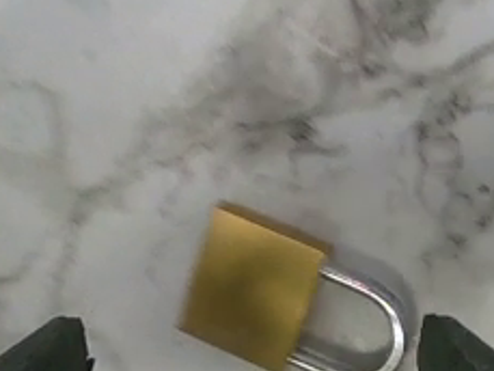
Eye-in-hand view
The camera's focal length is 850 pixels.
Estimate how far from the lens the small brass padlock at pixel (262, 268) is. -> 21.0 centimetres
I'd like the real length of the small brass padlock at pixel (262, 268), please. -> 5.7 centimetres
